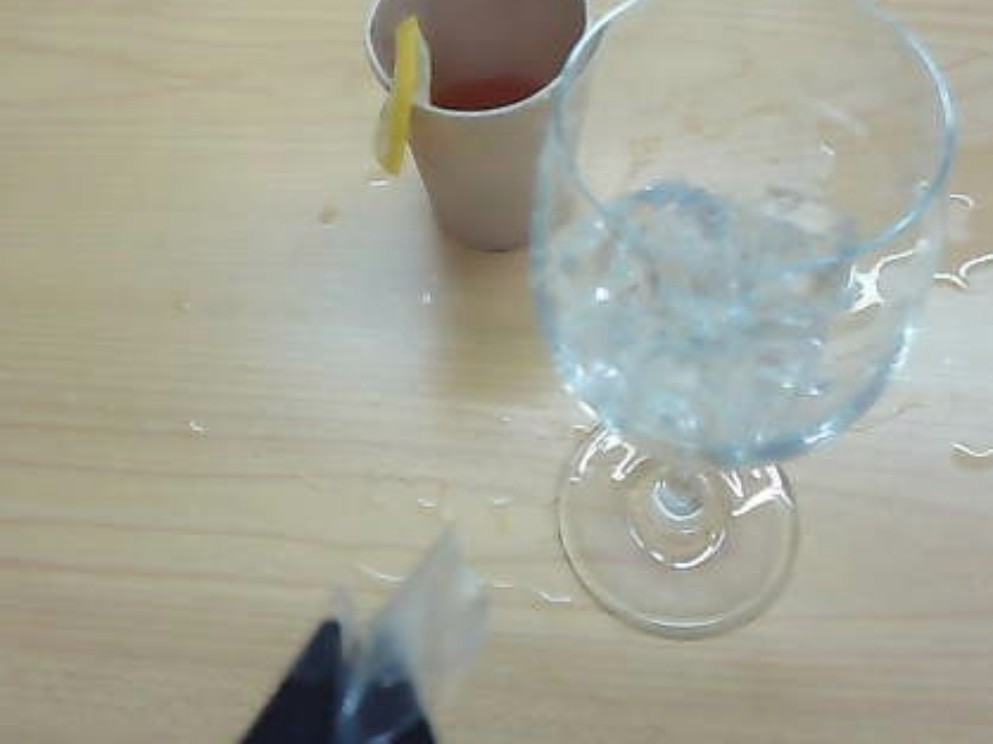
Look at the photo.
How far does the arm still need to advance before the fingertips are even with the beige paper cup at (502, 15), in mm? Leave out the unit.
306

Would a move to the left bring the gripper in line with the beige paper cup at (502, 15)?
nope

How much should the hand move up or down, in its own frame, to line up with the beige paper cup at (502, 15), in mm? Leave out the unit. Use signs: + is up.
-38

